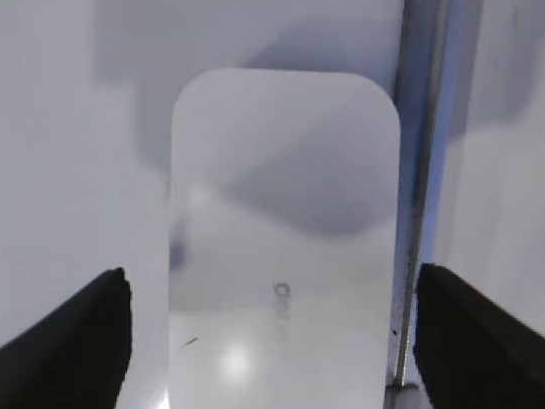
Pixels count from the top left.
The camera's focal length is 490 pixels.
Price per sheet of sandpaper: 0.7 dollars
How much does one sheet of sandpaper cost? One sheet of sandpaper costs 0.7 dollars.
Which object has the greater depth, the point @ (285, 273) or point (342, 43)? Point (342, 43) lies farther out.
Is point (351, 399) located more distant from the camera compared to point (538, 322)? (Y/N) N.
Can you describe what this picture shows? A blurry close-up shows a pale, glossy object with rounded corners on a light surface, with dark gripper fingers at the lower left and right.
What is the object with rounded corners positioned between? Two dark gripper fingers
